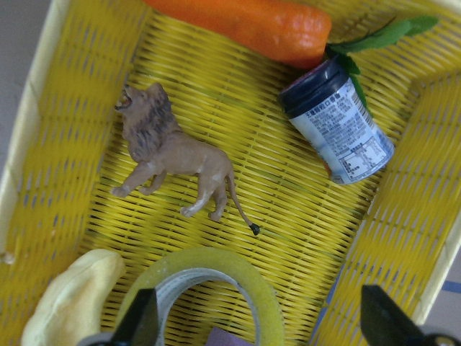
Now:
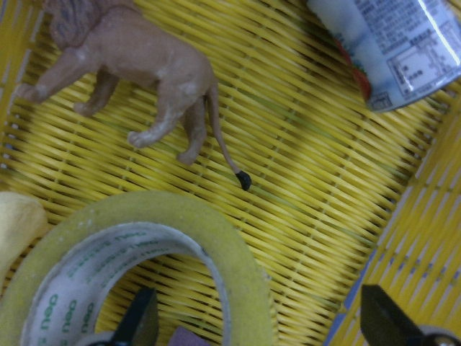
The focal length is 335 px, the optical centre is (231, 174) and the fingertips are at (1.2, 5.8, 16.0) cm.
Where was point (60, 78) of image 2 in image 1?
[137, 181]
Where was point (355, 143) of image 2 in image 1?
[325, 195]
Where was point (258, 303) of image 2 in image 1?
[274, 313]
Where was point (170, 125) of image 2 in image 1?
[206, 200]
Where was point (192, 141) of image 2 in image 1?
[218, 205]
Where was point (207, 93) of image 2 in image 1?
[226, 175]
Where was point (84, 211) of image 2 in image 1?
[160, 262]
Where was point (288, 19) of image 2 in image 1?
[275, 120]
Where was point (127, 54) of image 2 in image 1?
[179, 162]
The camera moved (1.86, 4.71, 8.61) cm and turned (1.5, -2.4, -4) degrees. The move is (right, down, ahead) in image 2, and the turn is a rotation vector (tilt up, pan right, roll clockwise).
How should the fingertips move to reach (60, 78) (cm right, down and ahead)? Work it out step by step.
Same point in image 1: (137, 181)
Lens distortion: small
With the camera's turn undone = (137, 181) rotated by (-1.5, 2.4, 4) degrees = (151, 184)
Parallax in y = 184 - 78 = 106 px
Pixels from centre = 184 - 174 = 10 px
Depth = (focal length * move down - pixels from centre * move ahead) / parallax = (335 * 4.71 - 10 * 8.61) / 106 = (1577.85 - 86.1) / 106 = 1491.75 / 106 = 14.1 cm
Right of the camera = (x - centre x) * depth / focal length = (60 - 231) * 14.1 / 335 = -7.2 cm
Down from the camera = (y - centre y) * depth / focal length = (78 - 174) * 14.1 / 335 = -4.0 cm
Offset = (right, down, depth) - fingertips = (-7.2, -4.0, 14.1) - (1.2, 5.8, 16.0) = (-8.4, -9.8, -1.9) cm
Is that point where the fingertips would close? no
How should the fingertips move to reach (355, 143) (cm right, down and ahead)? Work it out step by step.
Same point in image 1: (325, 195)
Lens distortion: small
With the camera's turn undone = (325, 195) rotated by (-1.5, 2.4, 4) degrees = (339, 211)
Parallax in y = 211 - 143 = 68 px
Pixels from centre = 211 - 174 = 37 px
Depth = (focal length * move down - pixels from centre * move ahead) / parallax = (335 * 4.71 - 37 * 8.61) / 68 = (1577.85 - 318.57) / 68 = 1259.28 / 68 = 18.5 cm
Right of the camera = (x - centre x) * depth / focal length = (355 - 231) * 18.5 / 335 = 6.8 cm
Down from the camera = (y - centre y) * depth / focal length = (143 - 174) * 18.5 / 335 = -1.7 cm
Offset = (right, down, depth) - fingertips = (6.8, -1.7, 18.5) - (1.2, 5.8, 16.0) = (5.6, -7.5, 2.5) cm
Is that point where the fingertips would close? no
